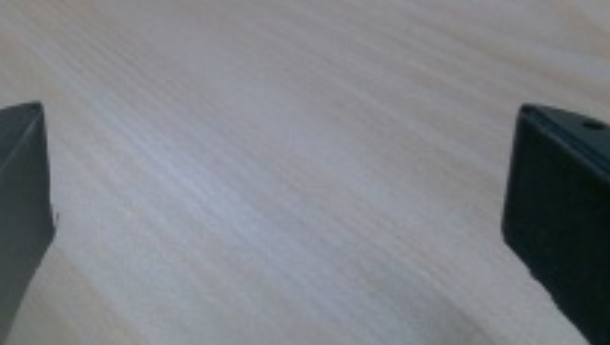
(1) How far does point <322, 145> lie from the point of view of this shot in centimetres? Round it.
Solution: 16
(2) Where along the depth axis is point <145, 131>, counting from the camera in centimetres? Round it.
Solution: 17
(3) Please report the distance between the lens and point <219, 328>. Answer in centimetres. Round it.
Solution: 14
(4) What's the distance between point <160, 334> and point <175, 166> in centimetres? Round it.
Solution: 4
